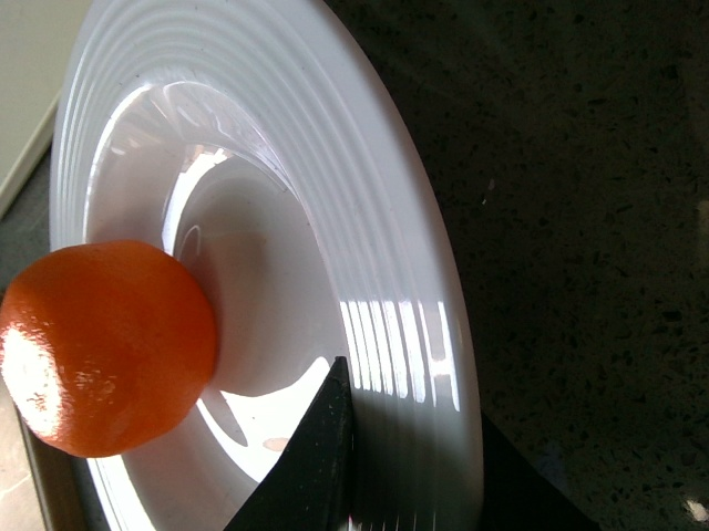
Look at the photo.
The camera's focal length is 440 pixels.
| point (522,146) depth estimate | 107 mm |
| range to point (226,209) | 149 mm |
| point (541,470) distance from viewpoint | 110 mm |
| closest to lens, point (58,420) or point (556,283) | point (556,283) |
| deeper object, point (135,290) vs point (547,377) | point (135,290) |
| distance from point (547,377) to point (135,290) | 120 mm |
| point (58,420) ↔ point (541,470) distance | 133 mm |
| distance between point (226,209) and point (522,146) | 95 mm |
